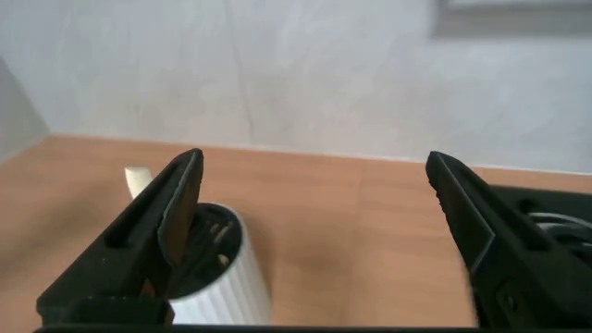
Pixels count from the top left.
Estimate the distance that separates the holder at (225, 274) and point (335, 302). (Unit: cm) Best guess: 24.3 centimetres.
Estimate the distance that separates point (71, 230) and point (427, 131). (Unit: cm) Best guess: 86.5 centimetres.
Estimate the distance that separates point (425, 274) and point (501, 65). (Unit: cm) Best guess: 42.4 centimetres.
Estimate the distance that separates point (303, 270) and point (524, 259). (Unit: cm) Best guess: 51.4 centimetres.
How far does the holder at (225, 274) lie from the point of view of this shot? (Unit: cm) Its depth is about 33.5 centimetres.
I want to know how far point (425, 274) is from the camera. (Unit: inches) Maybe 20.6 inches.
